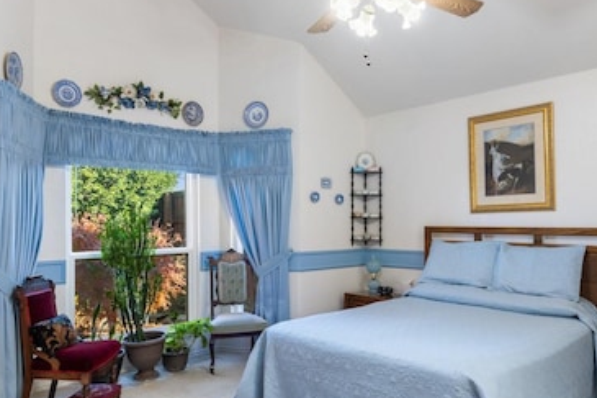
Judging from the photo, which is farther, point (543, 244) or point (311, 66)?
point (311, 66)

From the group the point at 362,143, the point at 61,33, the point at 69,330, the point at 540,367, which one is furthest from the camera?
the point at 362,143

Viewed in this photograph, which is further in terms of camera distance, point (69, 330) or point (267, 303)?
point (267, 303)

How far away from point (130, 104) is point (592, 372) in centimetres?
434

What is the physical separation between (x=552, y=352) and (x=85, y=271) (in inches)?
150

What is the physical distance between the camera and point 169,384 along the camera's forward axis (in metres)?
4.07

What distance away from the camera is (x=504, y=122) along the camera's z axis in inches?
169

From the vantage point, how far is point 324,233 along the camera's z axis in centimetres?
504

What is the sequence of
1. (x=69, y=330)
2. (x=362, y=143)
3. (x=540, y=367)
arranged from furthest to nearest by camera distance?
(x=362, y=143), (x=69, y=330), (x=540, y=367)

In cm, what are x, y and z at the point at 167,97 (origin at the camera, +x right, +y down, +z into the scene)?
(-129, -99, 489)

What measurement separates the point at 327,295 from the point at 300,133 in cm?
170

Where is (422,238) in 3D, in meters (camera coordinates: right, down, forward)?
(1.28, 0.41, 4.90)

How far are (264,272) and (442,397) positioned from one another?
2.79 m

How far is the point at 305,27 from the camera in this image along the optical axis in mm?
4652

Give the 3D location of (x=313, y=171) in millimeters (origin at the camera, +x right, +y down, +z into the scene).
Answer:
(160, -276, 4955)

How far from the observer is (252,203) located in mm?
4936

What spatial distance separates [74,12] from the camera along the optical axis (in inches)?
171

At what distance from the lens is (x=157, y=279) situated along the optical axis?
4443mm

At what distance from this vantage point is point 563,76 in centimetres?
394

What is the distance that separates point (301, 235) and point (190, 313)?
143 cm

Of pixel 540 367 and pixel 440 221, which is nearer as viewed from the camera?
pixel 540 367

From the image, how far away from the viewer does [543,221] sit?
4026 millimetres

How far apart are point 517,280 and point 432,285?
2.33 ft
